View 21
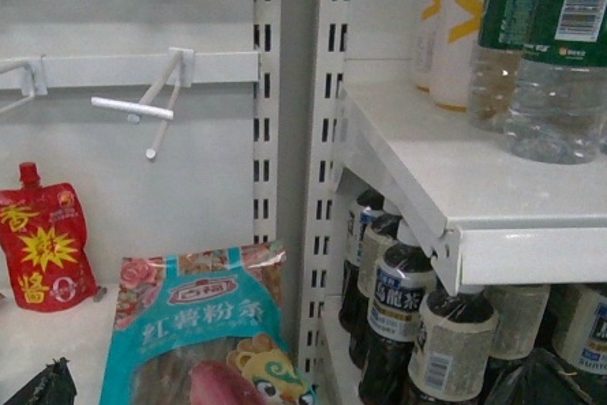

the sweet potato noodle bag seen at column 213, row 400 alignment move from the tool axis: left by 0.033 metres, then down by 0.254 metres
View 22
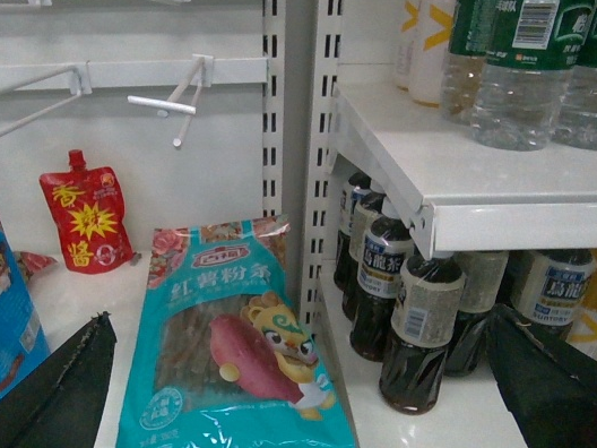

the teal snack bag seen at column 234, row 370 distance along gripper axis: 0.223 metres
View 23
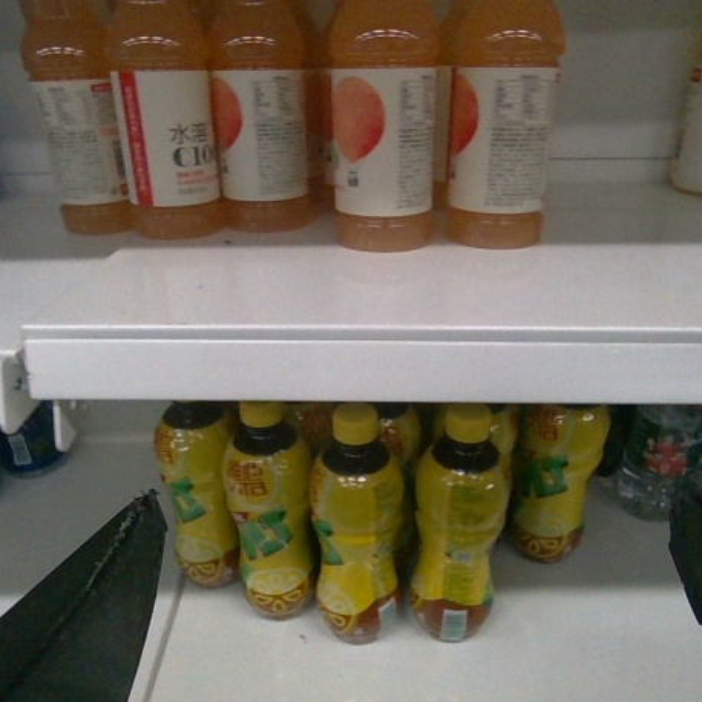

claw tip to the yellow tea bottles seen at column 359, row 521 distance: 0.326 metres
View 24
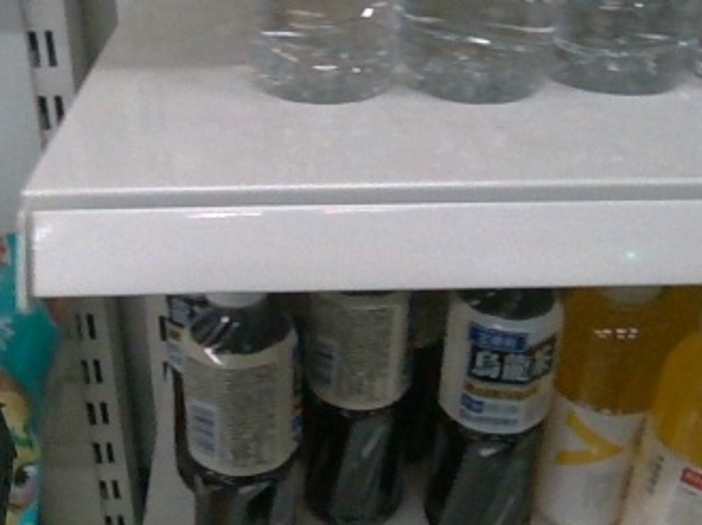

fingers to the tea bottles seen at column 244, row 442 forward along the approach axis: 0.250 metres
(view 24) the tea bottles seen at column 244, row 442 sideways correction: left by 0.025 metres
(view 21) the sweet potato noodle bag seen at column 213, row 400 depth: 0.446 metres
